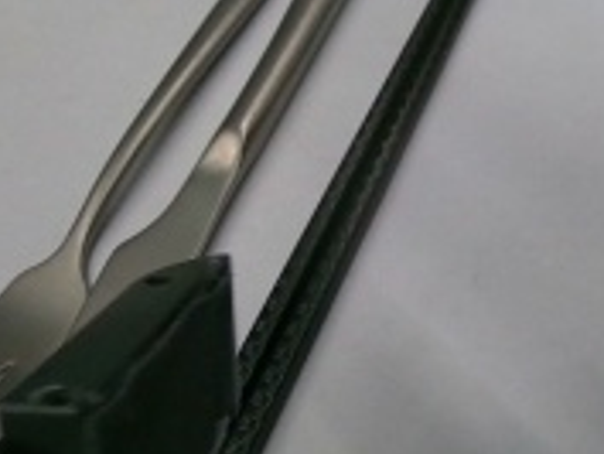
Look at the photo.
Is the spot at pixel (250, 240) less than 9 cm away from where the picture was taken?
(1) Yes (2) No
(2)
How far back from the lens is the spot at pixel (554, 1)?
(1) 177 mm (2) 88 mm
(1)
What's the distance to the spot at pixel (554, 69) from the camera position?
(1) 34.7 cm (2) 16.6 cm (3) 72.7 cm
(2)
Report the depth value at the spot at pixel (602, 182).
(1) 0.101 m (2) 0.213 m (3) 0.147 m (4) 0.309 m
(3)
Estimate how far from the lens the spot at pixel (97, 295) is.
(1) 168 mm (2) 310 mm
(1)
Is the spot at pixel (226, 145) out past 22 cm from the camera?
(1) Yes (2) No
(2)
